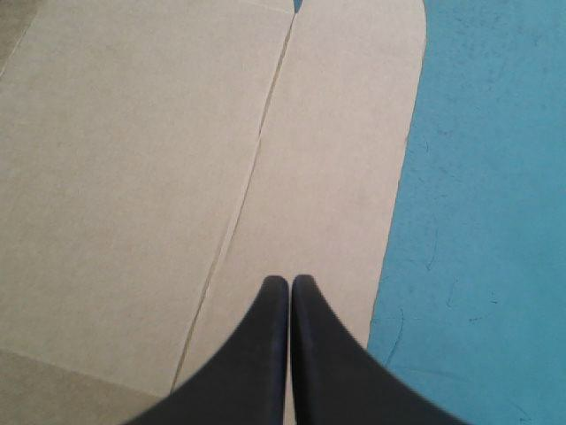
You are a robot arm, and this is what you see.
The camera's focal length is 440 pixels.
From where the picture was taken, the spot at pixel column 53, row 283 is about 26.6 centimetres away.
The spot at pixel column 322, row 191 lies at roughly 29.4 centimetres from the camera.
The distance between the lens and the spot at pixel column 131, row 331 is 26.1 centimetres.
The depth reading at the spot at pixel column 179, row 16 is 33.8 centimetres.
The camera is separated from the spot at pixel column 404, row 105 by 31.7 centimetres.
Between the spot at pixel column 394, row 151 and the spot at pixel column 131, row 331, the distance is 20.6 centimetres.
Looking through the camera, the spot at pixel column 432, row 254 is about 28.2 centimetres away.
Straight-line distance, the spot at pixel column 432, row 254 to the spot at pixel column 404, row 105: 10.9 centimetres.
